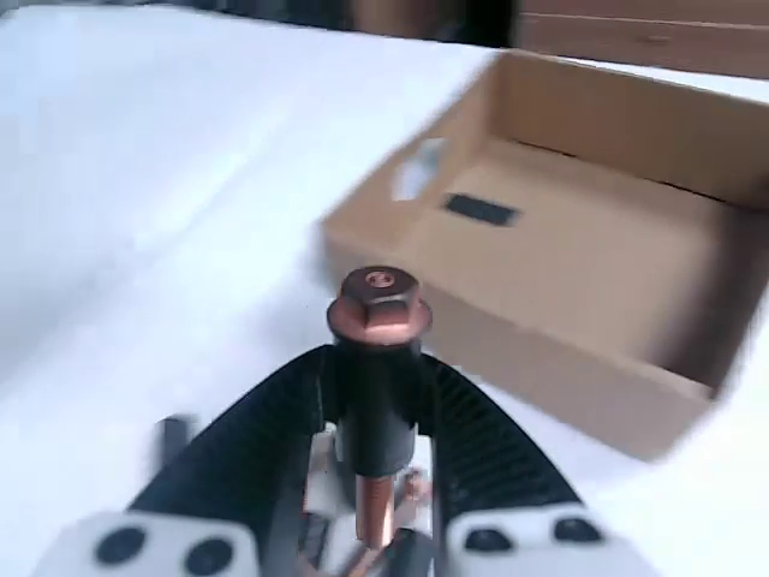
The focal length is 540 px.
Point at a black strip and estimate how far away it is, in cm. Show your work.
Location: (463, 204)
Edges: (448, 200), (513, 220)
Apparent size = √((513 − 448)² + (220 − 200)²) = 68 px
Real size ≈ 4.6 cm
Depth = focal length × real size ÷ apparent size = 540 × 4.6 ÷ 68 = 36.5 cm
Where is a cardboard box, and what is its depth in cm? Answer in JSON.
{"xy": [574, 215], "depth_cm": 33.5}
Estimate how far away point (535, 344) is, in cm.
22.0
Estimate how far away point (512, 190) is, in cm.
35.9
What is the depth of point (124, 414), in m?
0.287
